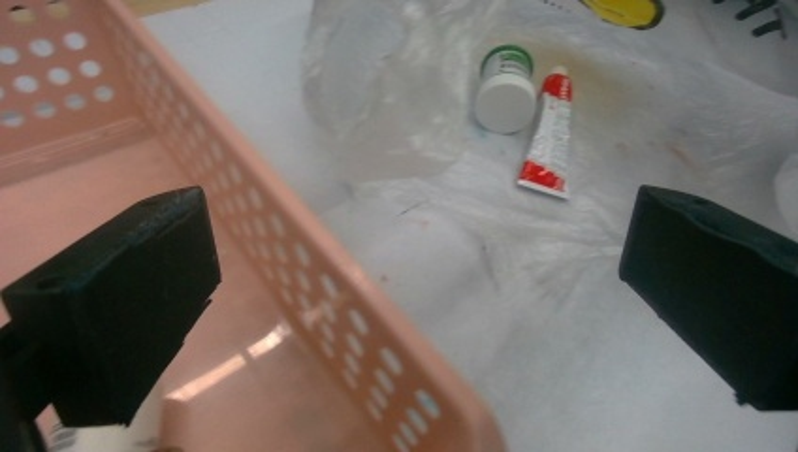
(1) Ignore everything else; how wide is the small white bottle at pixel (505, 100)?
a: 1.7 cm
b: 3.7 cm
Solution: b
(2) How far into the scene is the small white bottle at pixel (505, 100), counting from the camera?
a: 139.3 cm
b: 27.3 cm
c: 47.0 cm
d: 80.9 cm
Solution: b
